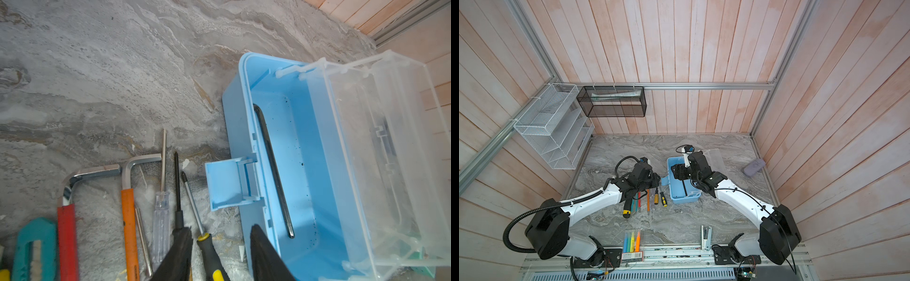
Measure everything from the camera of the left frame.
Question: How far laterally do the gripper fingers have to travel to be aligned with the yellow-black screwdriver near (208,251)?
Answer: For the yellow-black screwdriver near (208,251): 1.2 centimetres to the left.

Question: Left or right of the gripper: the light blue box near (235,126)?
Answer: Right, as far as I can tell.

